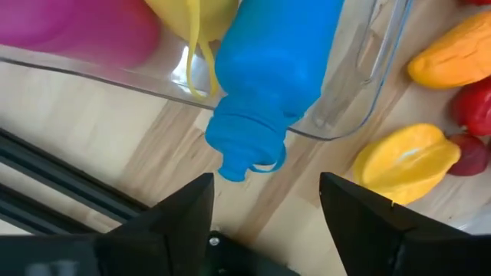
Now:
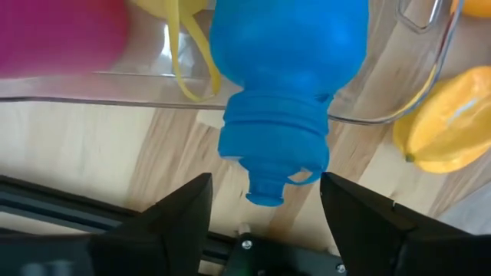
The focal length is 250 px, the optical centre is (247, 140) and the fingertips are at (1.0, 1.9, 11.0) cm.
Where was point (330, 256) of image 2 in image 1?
[289, 271]
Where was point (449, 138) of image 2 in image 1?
[395, 174]
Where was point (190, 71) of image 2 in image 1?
[197, 82]
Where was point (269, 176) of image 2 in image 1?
[239, 158]
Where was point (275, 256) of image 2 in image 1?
[237, 258]
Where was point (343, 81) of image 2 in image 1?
[305, 106]
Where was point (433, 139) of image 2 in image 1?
[382, 173]
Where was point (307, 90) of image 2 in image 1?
[275, 105]
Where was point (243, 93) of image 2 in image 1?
[232, 98]
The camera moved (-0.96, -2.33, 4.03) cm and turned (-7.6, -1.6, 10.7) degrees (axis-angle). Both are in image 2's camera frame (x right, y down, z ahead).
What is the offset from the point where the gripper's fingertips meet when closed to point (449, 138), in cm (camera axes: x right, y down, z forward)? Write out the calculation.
In image 1: (395, 174)
Lens distortion: small
With the camera's turn undone = (395, 174) rotated by (7.6, 1.6, -10.7) degrees = (405, 112)
Shift in x = 405 - 449 = -44 px
Pixels from centre = 405 - 247 = 158 px
Depth = (focal length * move right - pixels from centre * move ahead) / shift = (250 * (-0.96) - 158 * 4.03) / (-44) = (-240 - 636.74) / (-44) = -876.74 / (-44) = 19.9 cm
Right of the camera ≈ 16.4 cm
Down from the camera ≈ -0.2 cm
From the fingertips = (right, down, depth) - fingertips = (16.4, -0.2, 19.9) - (1.0, 1.9, 11.0) = (15.4, -2.1, 8.9) cm
Between the fingers? no
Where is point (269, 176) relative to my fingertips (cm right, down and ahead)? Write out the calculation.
In image 1: (239, 158)
Lens distortion: small
With the camera's turn undone = (239, 158) rotated by (7.6, 1.6, -10.7) degrees = (246, 125)
Shift in y = 125 - 176 = -51 px
Pixels from centre = 125 - 140 = -15 px
Depth = (focal length * move down - pixels from centre * move ahead) / shift = (250 * (-2.33) - (-15) * 4.03) / (-51) = (-582.5 - (-60.45)) / (-51) = -522.05 / (-51) = 10.2 cm
Right of the camera = (x - centre x) * depth / focal length = (269 - 247) * 10.2 / 250 = 0.9 cm
Down from the camera = (y - centre y) * depth / focal length = (176 - 140) * 10.2 / 250 = 1.5 cm
From the fingertips = (right, down, depth) - fingertips = (0.9, 1.5, 10.2) - (1.0, 1.9, 11.0) = (-0.1, -0.4, -0.8) cm
Between the fingers? yes
